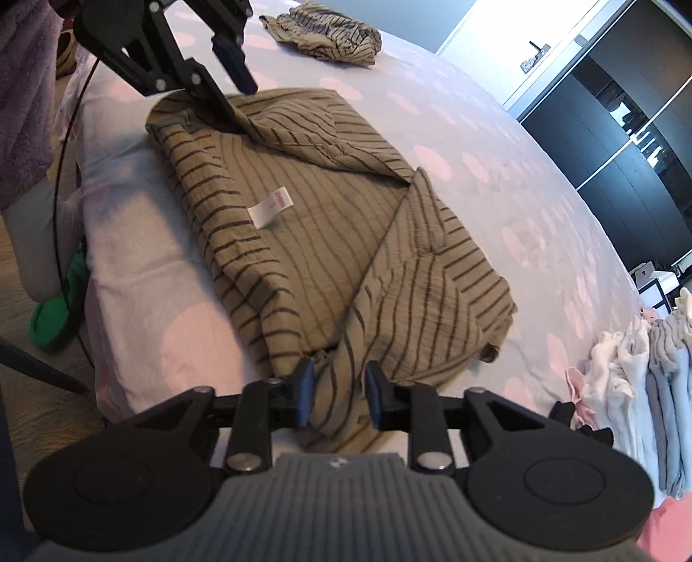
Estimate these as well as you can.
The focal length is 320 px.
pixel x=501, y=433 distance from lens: 6 cm.
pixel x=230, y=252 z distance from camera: 19 cm.
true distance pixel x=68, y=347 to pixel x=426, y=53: 167 cm.
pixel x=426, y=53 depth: 115 cm.
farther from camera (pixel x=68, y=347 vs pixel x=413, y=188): Pixel x=68, y=347.
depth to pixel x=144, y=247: 19 cm.
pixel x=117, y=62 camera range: 11 cm.
